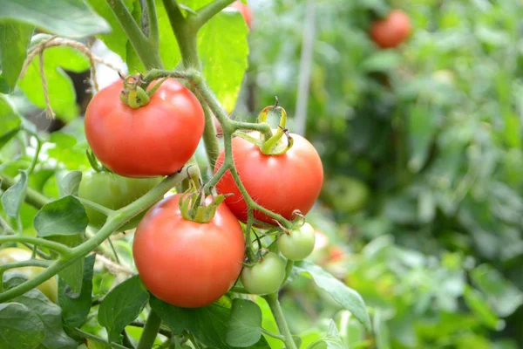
How far off is the green unripe tomato at (112, 195) from whoever took this picture? Roughly is fine.
The depth at the green unripe tomato at (112, 195) is 61 centimetres.
Which is nearer to the camera, would you say: the green leaf at (224, 55) or the small green tomato at (264, 275)?
Between the green leaf at (224, 55) and the small green tomato at (264, 275), the one closer to the camera is the small green tomato.
camera to the point at (291, 184) distance pls
Roughly is fine.
The depth of the point at (291, 184) is 57 centimetres.
distance from camera to the tomato cluster? Roughly is fine.
From the viewpoint of this photo, the tomato cluster is 55 centimetres away.
depth of the ripe red tomato at (145, 130)
Roughly is fine.
From the viewpoint of this photo, the ripe red tomato at (145, 130) is 54 centimetres away.
Order the point at (27, 148) and the point at (290, 165) by distance to the camera: which is closest?
Of the two, the point at (27, 148) and the point at (290, 165), the one nearest the camera is the point at (290, 165).
What's the range from the camera to the point at (205, 277)? Roughly is fine.
The point at (205, 277) sits 54 centimetres from the camera.
